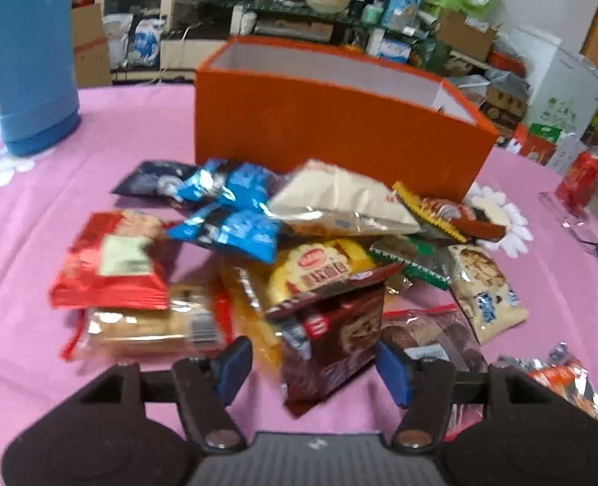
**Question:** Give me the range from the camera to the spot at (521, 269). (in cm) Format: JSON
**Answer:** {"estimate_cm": 28.5}

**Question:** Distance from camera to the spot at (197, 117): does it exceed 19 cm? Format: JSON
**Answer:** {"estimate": true}

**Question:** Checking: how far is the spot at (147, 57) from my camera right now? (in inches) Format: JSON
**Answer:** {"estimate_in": 52.0}

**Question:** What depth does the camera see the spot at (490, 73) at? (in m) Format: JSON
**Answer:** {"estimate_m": 1.341}

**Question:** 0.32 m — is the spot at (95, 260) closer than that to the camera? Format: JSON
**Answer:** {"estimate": true}

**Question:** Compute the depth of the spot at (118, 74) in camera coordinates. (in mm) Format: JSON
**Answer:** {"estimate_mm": 1345}

